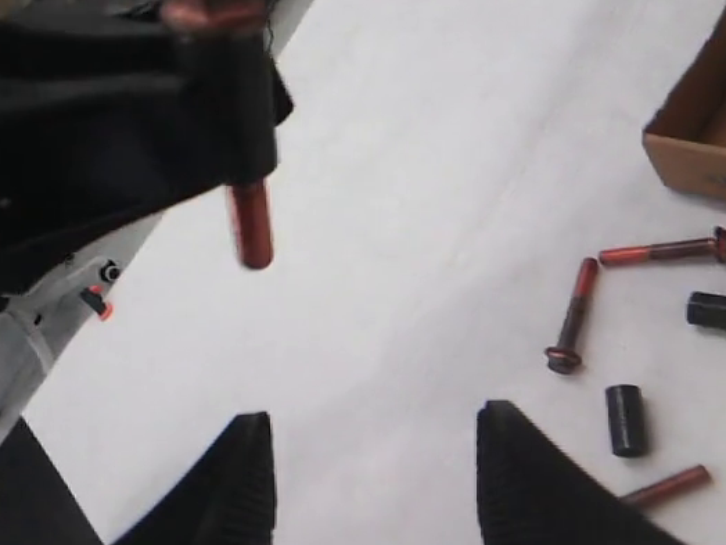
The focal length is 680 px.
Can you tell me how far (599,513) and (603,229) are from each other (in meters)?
0.332

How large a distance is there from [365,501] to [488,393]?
0.099m

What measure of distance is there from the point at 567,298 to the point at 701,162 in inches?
3.92

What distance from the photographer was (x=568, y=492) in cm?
8.6

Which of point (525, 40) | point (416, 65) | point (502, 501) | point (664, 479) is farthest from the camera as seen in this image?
point (416, 65)

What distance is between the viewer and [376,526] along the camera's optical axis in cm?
40.1

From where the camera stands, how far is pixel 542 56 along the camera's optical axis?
18.70 inches

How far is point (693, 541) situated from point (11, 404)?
226.1 cm

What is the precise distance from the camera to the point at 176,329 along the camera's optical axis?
1.995ft

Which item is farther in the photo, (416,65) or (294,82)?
(294,82)

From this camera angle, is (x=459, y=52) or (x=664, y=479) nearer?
(x=664, y=479)

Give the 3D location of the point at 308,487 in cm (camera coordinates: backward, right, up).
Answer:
(-44.1, -3.5, -13.6)

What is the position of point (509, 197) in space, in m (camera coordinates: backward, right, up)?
(-0.441, 0.094, 0.048)

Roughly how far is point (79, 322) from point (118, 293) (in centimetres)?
162.1

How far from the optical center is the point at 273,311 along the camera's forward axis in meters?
0.539

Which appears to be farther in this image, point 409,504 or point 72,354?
point 72,354

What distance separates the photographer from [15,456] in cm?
67.0

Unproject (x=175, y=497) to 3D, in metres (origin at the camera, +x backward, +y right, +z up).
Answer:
(-0.090, -0.024, -0.029)

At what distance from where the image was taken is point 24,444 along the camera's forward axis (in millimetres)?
670

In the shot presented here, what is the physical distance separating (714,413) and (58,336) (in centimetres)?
222.4

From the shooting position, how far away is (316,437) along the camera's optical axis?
455 millimetres

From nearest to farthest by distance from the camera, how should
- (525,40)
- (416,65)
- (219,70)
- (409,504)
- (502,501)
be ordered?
1. (502,501)
2. (219,70)
3. (409,504)
4. (525,40)
5. (416,65)

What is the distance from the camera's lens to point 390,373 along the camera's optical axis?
0.442 m
